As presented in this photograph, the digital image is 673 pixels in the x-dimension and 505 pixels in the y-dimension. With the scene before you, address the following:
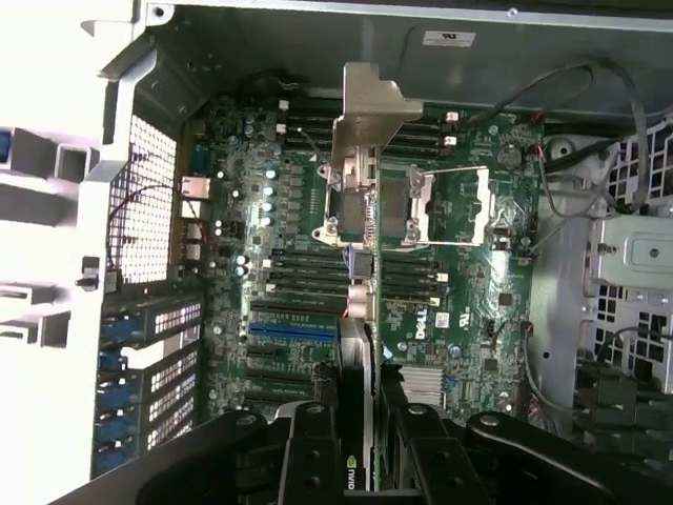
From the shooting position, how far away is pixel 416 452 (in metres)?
0.086

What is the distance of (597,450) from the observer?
289 mm

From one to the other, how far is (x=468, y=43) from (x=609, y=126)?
19.6cm

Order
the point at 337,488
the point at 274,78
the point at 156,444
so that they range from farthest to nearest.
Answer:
1. the point at 274,78
2. the point at 156,444
3. the point at 337,488

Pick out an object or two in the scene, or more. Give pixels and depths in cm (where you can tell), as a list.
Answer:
- motherboard (285, 210): 36.6 cm
- gpu (363, 210)

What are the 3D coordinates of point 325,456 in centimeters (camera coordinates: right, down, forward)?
(-0.2, 4.0, 8.4)

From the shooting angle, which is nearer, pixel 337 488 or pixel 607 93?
pixel 337 488

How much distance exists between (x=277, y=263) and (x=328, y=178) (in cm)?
8.6

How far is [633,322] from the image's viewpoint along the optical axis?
317 millimetres

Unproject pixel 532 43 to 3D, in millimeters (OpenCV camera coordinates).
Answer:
(116, -126, 240)

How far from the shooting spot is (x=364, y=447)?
0.133 metres

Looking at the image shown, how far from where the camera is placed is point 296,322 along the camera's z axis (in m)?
0.366

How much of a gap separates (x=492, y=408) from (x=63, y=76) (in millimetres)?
506

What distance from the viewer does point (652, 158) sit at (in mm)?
310

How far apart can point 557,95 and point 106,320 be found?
1.177 ft

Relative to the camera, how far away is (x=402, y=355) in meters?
0.363

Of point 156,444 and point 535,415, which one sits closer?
point 156,444

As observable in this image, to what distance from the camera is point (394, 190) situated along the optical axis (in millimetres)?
360
